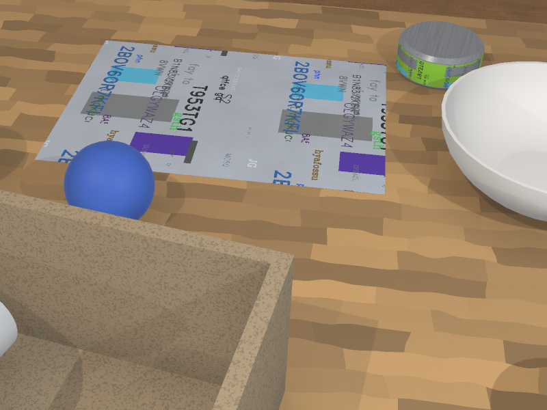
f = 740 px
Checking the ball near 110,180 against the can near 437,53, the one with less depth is the ball.
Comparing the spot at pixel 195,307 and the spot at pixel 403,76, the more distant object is the spot at pixel 403,76.
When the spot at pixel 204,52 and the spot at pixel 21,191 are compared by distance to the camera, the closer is the spot at pixel 21,191.
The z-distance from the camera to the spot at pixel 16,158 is 0.629 m.
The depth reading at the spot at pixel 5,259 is 0.437 m.
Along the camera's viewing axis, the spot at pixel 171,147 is 0.647 m out.
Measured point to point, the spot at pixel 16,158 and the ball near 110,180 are 0.150 m apart.
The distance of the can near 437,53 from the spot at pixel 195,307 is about 0.416 m.
